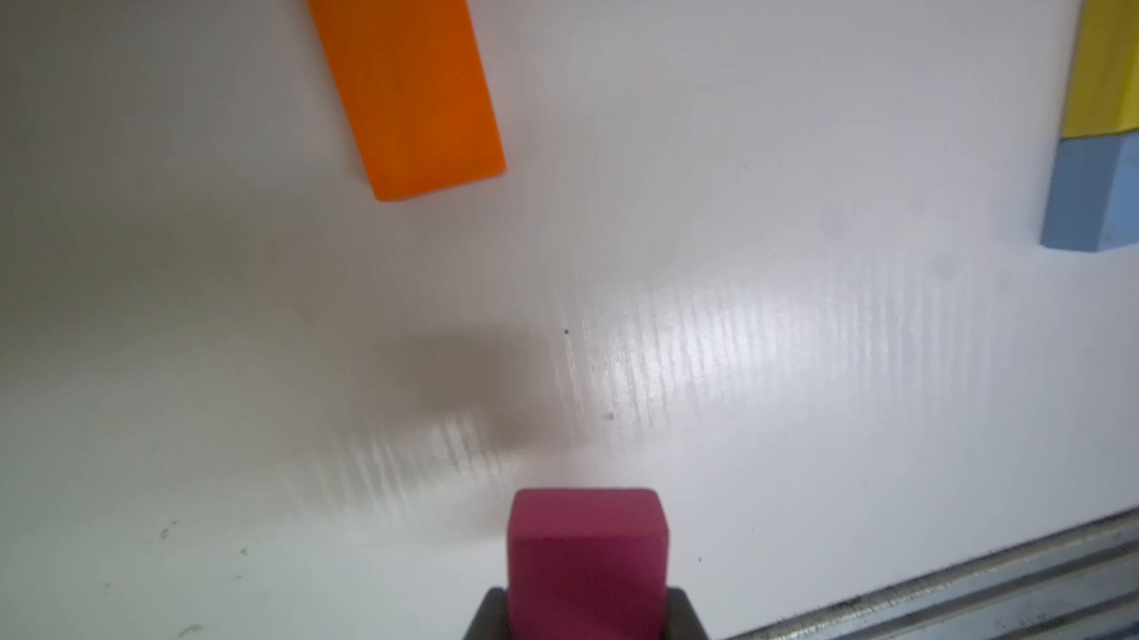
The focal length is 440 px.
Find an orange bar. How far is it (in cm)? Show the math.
Pixel: (406, 69)
Endpoints: (336, 87), (478, 51)
Apparent span = √((478 - 336)² + (87 - 51)²) = 146 px
Physical span ≈ 2.9 cm
Distance = focal length × physical span / apparent span = 440 × 2.9 / 146 = 8.7 cm
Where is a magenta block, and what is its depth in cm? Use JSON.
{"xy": [584, 536], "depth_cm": 8.0}
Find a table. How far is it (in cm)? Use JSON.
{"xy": [160, 378], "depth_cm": 11.1}
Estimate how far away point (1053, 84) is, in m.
0.118
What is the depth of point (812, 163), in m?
0.116
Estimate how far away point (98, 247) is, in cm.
10.0
